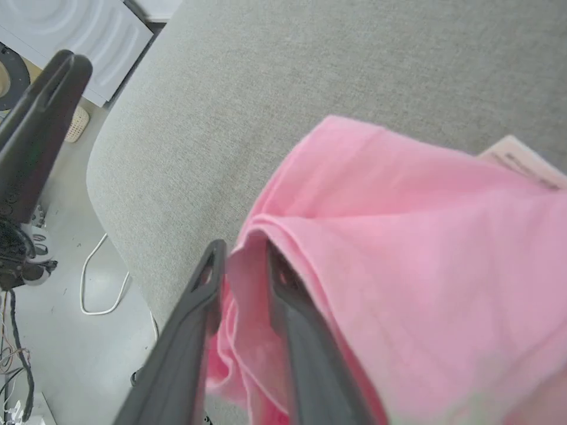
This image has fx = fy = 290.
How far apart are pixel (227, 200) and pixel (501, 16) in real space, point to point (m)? It's about 0.19 m.
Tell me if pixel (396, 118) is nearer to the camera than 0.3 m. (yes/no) Yes.
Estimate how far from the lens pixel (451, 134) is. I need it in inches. It's roughly 6 in from the lens.
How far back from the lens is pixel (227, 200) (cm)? I'd say 22 cm.
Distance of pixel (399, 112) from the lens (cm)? It's roughly 17 cm from the lens.
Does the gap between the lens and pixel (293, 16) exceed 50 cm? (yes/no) No.
